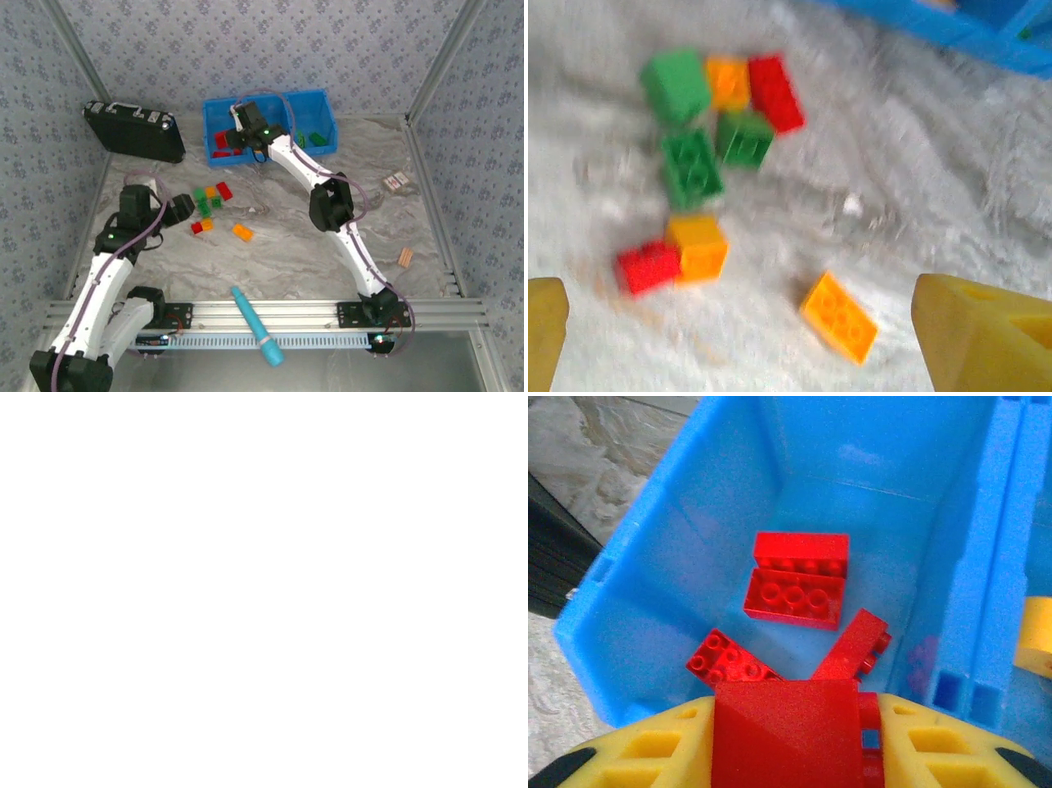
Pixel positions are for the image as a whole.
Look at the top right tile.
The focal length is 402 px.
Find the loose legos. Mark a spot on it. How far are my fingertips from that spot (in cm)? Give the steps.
Where the fingertips would meet: at (737, 298), depth ≈ 9.3 cm
Loose legos: at (707, 168), depth ≈ 26.6 cm
Ahead = object depth − fingertip depth = 26.6 − 9.3 = 17.3 cm
Right of the fingertips ≈ -1.8 cm
Down from the fingertips ≈ -2.2 cm
Total distance = √(ahead² + right² + down²) = √(17.3² + (-1.8)² + (-2.2)²) = 17.5 cm
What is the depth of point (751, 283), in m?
0.283
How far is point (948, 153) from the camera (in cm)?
42.3
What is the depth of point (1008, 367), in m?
0.061
